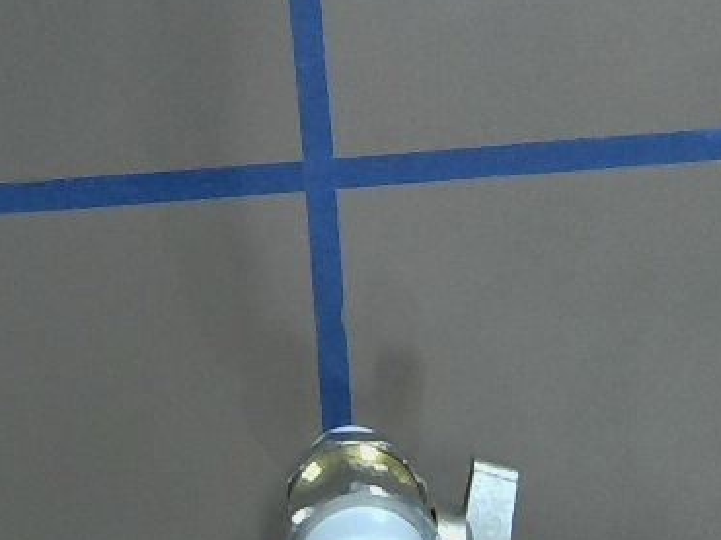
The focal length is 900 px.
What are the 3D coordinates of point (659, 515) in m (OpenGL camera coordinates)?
(0.096, -0.079, -0.302)

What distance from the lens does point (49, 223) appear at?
11.31 inches

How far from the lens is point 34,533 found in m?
0.297

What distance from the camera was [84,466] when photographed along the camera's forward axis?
29.5 centimetres

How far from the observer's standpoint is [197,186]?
0.288m

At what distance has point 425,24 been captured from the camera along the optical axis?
285 millimetres

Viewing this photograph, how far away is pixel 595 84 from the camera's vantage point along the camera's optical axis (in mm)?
289

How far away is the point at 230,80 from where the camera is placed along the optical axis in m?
0.285

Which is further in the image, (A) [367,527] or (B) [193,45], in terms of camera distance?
(B) [193,45]

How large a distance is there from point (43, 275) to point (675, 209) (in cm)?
20.5

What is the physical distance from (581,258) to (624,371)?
0.039 m

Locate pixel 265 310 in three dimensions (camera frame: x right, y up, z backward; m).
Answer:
(-0.031, -0.013, -0.292)

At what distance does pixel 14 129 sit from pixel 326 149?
102mm

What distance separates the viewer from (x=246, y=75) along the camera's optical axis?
0.285 metres

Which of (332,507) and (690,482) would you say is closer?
(332,507)

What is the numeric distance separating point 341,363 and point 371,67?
0.096 metres

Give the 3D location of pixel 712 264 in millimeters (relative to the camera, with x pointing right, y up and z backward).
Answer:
(111, 2, -295)

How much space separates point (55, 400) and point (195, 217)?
0.251 feet

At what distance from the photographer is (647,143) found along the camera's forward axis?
29.1 cm

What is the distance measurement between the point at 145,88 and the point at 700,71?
177 millimetres

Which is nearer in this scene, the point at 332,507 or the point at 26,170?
the point at 332,507
